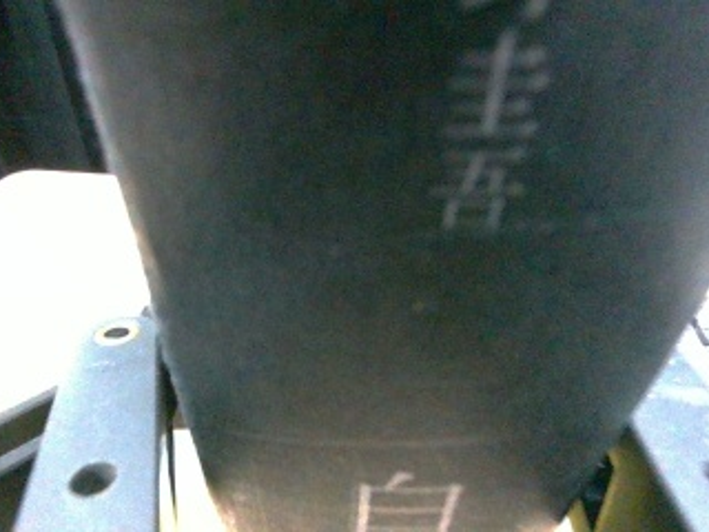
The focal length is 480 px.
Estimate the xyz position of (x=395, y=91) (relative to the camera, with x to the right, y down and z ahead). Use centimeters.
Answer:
(0.2, -1.1, 3.0)

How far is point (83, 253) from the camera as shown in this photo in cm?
39.8

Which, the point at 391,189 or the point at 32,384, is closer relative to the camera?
the point at 391,189

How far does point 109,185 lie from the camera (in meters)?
0.508

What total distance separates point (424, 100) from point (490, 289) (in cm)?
1.6

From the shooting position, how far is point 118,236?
1.391 feet

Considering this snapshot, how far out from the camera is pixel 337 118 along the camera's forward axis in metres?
0.031

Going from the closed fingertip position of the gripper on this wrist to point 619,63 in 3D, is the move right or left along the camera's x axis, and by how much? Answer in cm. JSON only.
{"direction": "right", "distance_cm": 1.6}

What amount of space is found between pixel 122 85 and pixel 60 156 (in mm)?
1441

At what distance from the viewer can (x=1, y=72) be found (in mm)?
1102

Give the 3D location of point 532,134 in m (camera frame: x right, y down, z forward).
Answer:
(0.011, -0.009, 0.032)

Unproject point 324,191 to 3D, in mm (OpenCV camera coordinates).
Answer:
(-2, -5, 33)

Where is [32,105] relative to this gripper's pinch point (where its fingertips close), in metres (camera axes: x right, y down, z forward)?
(-0.825, -0.419, 1.033)

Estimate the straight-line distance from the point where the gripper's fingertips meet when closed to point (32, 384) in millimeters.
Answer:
263

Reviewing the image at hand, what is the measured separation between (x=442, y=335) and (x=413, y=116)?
0.060ft

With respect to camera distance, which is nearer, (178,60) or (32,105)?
(178,60)

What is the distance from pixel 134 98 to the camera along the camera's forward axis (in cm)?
3.2

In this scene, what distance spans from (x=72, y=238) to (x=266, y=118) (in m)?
0.462

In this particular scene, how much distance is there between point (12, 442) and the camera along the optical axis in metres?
0.062

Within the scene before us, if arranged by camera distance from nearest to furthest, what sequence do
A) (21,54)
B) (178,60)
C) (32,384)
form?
(178,60)
(32,384)
(21,54)

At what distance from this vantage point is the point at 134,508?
0.157 ft

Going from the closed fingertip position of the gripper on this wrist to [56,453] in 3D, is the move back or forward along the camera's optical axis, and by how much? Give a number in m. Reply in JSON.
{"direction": "back", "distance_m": 0.060}

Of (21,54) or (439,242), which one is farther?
(21,54)

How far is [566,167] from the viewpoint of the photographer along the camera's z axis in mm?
33

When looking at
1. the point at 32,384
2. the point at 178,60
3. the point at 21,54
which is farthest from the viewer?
the point at 21,54
